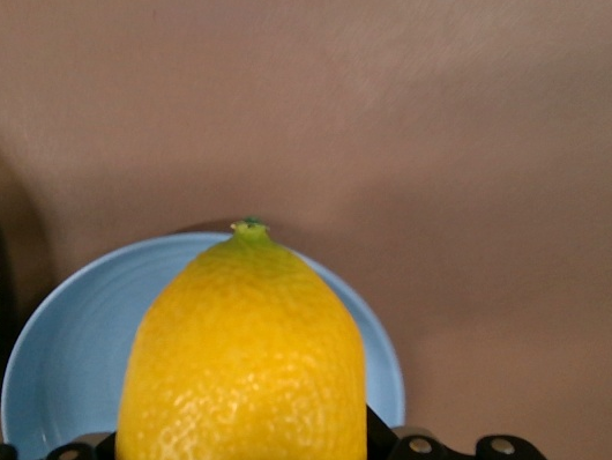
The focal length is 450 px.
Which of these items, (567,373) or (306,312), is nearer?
(306,312)

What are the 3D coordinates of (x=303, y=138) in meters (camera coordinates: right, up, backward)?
(-0.002, 0.044, -0.217)

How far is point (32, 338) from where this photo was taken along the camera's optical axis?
0.197 m

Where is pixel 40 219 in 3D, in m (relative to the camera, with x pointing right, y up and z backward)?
(-0.128, 0.005, -0.211)

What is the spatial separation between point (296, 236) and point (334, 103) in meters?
0.068

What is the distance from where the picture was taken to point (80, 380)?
0.215 metres

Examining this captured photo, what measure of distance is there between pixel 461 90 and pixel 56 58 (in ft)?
0.625

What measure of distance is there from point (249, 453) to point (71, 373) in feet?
0.556

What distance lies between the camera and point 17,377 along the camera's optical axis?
0.201 metres

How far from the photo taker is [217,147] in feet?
0.699

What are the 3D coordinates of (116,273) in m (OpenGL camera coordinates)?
(-0.087, -0.020, -0.202)

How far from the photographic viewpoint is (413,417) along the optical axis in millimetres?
257

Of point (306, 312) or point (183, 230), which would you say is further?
point (183, 230)

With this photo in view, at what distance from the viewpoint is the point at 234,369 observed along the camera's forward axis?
0.085 m

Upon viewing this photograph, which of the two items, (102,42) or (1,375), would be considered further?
(1,375)

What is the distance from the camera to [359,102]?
216 millimetres

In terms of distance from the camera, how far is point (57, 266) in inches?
8.52

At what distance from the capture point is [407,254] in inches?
9.26

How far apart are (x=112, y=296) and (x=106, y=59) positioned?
10.9 centimetres

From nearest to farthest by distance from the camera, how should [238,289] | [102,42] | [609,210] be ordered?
[238,289], [102,42], [609,210]

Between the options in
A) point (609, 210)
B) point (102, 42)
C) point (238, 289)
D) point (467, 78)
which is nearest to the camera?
point (238, 289)

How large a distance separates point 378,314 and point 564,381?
0.121 m

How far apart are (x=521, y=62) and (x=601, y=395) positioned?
197 millimetres
